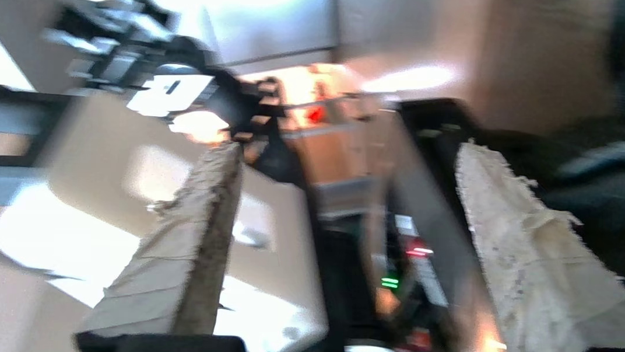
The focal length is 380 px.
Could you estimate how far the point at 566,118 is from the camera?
0.51 metres

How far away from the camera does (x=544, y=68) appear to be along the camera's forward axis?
535 millimetres

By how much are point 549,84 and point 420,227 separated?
321 mm

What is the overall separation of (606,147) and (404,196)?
0.20 meters

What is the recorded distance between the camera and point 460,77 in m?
0.80

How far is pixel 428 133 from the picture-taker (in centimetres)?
37.2

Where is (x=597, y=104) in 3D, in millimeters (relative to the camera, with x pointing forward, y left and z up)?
(452, -351, 88)

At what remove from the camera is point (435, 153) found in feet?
1.15

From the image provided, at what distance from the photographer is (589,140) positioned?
34.3 cm

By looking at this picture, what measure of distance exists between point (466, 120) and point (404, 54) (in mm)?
832

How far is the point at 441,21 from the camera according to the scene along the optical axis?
0.85m

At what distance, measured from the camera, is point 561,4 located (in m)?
0.48

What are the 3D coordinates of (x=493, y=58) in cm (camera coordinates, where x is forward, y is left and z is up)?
(66.6, -32.5, 21.0)

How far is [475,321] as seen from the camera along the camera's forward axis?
291mm

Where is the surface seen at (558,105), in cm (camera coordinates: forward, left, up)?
(51.9, -34.7, 9.8)
